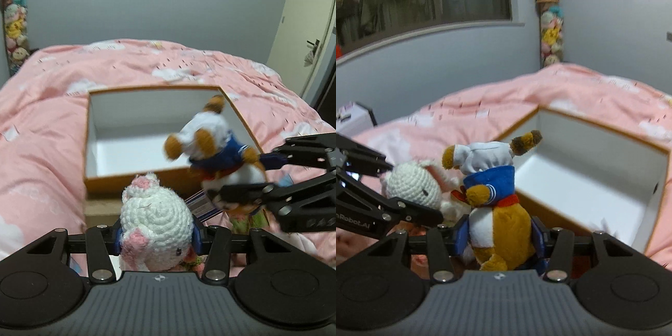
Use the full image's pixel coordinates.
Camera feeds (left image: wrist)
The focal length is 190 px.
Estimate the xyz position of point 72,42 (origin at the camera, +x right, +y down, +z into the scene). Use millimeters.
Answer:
(-1024, -1397, 1599)

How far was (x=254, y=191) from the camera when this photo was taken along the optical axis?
14.5 cm

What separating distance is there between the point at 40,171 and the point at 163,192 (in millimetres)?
233

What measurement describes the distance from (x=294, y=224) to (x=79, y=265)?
27.2 cm

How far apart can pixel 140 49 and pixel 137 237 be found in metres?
1.187

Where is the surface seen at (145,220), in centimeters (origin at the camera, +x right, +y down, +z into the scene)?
(-1.3, 3.1, 11.0)

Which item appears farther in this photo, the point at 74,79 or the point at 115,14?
the point at 115,14

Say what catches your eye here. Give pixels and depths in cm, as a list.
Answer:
- white crochet bunny [156, 225]: 10.8 cm
- open orange box [96, 178]: 25.0 cm
- pink quilt [29, 155]: 26.0 cm

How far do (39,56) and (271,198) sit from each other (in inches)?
50.23

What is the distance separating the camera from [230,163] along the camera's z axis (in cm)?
15.9

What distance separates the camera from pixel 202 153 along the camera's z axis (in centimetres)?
15.3

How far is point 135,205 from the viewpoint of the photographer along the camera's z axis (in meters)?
0.116

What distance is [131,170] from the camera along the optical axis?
1.293 feet

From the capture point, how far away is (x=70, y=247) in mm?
84

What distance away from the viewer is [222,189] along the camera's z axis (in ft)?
0.539

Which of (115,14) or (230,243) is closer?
(230,243)

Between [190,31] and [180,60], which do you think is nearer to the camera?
[180,60]

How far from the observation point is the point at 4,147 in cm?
33.5
